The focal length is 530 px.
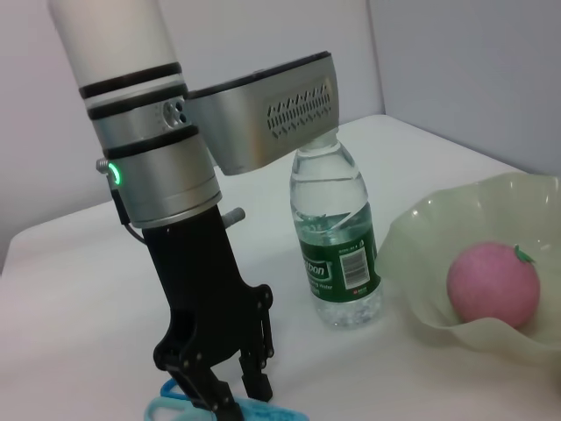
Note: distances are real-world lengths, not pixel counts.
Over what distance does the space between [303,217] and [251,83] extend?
14.1cm

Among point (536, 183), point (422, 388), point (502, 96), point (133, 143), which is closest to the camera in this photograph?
point (133, 143)

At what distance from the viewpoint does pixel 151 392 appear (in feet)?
1.352

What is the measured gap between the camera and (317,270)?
40.8 centimetres

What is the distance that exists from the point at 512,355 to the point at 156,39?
0.297 m

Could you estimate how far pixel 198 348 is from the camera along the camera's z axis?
0.303m

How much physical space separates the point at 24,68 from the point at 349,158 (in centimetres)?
53.5

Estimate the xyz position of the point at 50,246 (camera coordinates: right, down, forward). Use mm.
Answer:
(-304, 44, 689)

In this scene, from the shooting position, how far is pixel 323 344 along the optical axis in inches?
16.47

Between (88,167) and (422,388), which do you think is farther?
(88,167)

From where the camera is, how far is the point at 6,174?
2.478 feet

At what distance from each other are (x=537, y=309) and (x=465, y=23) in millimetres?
355

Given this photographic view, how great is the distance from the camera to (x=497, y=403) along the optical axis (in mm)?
337

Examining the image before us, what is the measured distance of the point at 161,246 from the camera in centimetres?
29.6

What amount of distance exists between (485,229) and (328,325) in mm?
163

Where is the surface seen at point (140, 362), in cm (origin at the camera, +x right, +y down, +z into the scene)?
(-12.2, 12.6, 44.6)

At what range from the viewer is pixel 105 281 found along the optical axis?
580mm

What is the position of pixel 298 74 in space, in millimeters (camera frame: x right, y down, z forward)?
(7, -76, 295)

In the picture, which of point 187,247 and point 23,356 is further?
point 23,356

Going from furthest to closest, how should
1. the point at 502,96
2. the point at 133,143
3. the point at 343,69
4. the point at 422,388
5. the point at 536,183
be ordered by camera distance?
1. the point at 343,69
2. the point at 502,96
3. the point at 536,183
4. the point at 422,388
5. the point at 133,143

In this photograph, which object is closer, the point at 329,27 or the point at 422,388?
the point at 422,388

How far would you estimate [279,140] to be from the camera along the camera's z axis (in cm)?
29.1

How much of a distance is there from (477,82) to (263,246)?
1.037 feet
